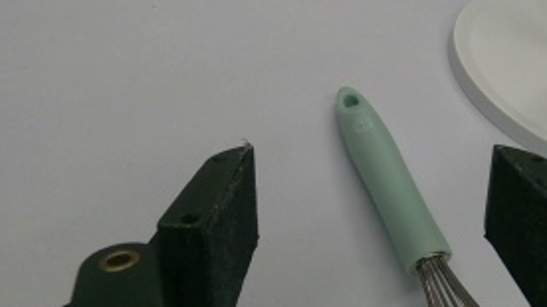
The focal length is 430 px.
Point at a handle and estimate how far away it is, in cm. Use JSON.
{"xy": [419, 240], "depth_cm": 18.6}
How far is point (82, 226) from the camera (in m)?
0.20
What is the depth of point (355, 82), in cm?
28.7
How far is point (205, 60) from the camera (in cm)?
28.7
